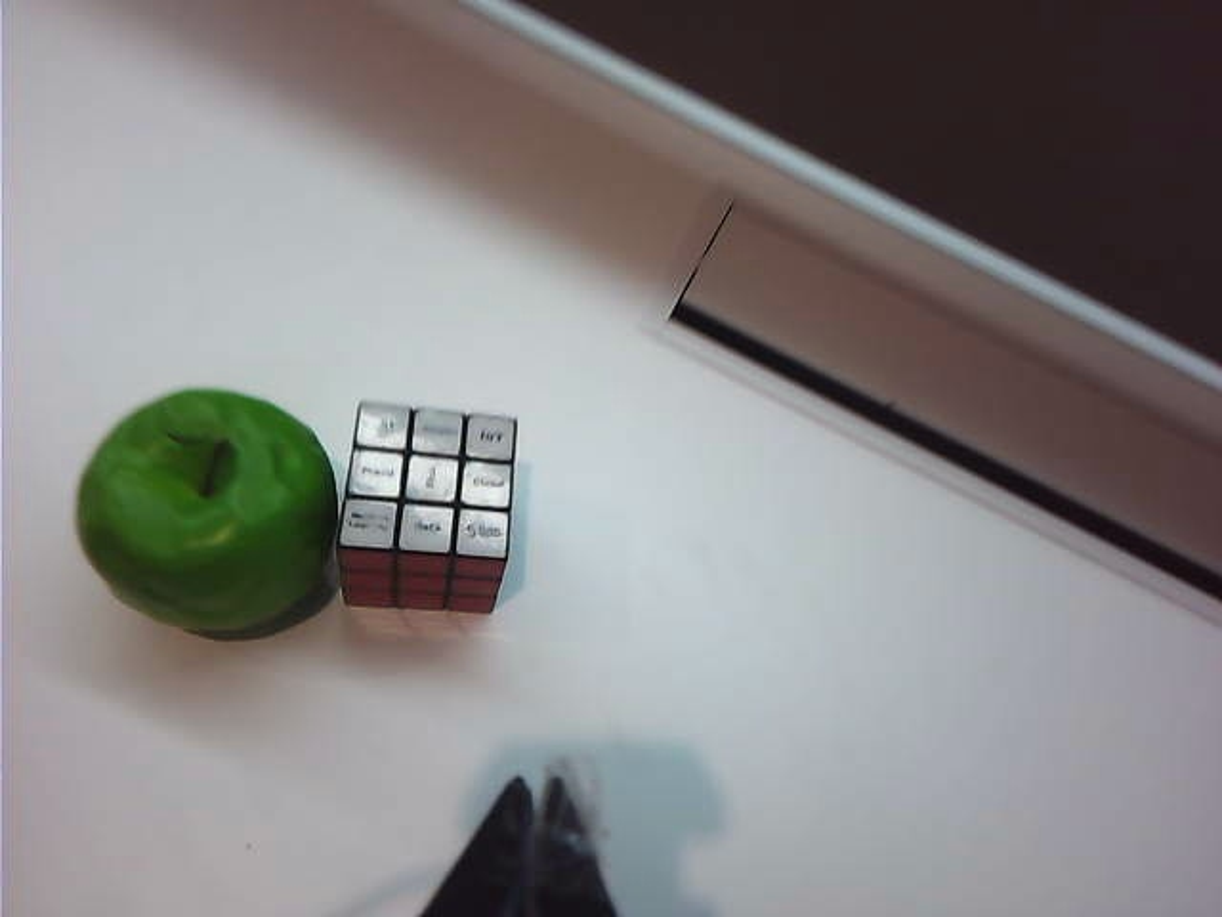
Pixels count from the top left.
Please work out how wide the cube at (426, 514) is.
Maybe 5.6 cm.

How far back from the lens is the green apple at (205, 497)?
I'd say 27.1 cm.

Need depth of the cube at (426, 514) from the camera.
29.7 cm from the camera.

